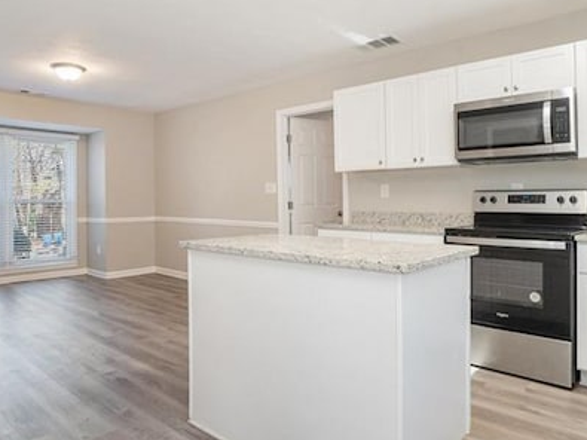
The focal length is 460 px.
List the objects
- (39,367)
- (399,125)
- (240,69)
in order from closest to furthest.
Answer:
(39,367) < (399,125) < (240,69)

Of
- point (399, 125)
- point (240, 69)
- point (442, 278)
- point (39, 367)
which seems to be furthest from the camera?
point (240, 69)

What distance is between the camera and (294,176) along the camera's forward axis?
5.33 meters

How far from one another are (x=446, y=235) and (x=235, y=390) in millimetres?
1955

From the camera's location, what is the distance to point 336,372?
67.7 inches

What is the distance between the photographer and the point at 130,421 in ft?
7.62

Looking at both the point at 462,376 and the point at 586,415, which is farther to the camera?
the point at 586,415

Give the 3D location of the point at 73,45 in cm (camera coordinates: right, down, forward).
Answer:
(-192, -152, 385)

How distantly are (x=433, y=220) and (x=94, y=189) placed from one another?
16.7ft

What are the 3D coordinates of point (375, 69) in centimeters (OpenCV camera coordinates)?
(78, -146, 444)

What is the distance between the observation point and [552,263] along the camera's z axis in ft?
9.48

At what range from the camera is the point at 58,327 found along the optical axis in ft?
13.0

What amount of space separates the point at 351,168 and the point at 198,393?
252 cm

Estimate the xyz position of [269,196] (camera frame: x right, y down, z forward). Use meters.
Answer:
(-0.29, -0.28, 5.42)

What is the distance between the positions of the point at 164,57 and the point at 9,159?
338 centimetres

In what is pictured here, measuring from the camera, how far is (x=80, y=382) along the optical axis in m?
2.78

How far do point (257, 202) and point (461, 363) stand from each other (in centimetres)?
384

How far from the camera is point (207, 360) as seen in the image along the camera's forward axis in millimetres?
2229

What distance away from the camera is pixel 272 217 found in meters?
5.39

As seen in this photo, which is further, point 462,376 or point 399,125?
point 399,125

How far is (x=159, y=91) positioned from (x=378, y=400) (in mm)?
4975

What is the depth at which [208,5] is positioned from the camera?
3.13m

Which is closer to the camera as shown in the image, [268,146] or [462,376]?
[462,376]
